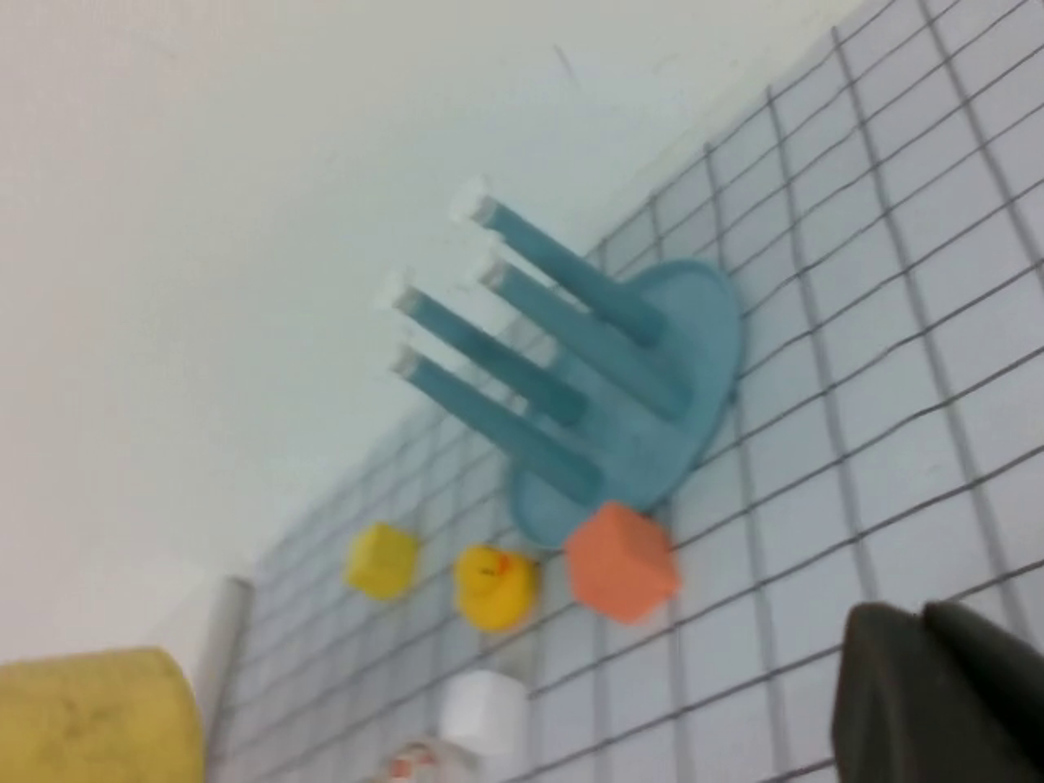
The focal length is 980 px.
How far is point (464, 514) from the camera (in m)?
0.627
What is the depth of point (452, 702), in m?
0.477
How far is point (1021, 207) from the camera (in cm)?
37.6
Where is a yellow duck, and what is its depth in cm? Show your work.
Location: (495, 579)
Edges: (495, 550), (495, 630)
Apparent size = 630 - 550 = 80 px
True size ≈ 4.0 cm
Distance = focal length × true size / apparent size = 980 × 4.0 / 80 = 49.0 cm
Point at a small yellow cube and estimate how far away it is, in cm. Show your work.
Location: (382, 558)
Edges: (371, 597), (391, 526)
Apparent size = √((391 - 371)² + (597 - 526)²) = 74 px
True size ≈ 4.8 cm
Distance = focal length × true size / apparent size = 980 × 4.8 / 74 = 63.6 cm
